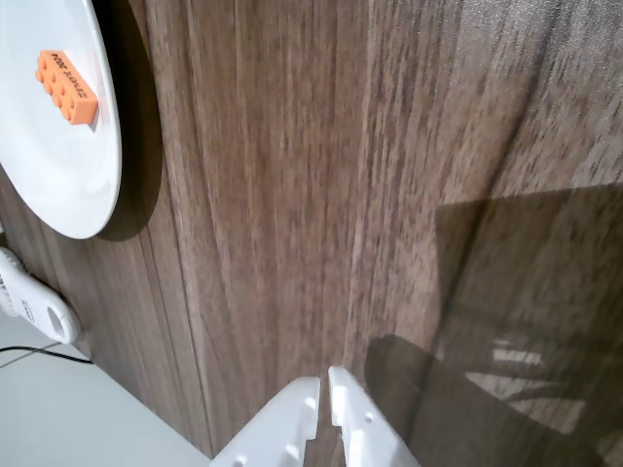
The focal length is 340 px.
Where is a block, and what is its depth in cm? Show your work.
Position in the image: (70, 92)
Endpoints: (51, 97), (80, 76)
Size in pixels = √((80 - 51)² + (97 - 76)²) = 36 px
Real size ≈ 1.9 cm
Distance from the camera = focal length × real size / size in pixels = 340 × 1.9 / 36 = 17.9 cm
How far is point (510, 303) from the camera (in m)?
0.10
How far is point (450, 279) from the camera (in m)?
0.11
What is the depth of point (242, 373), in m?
0.20
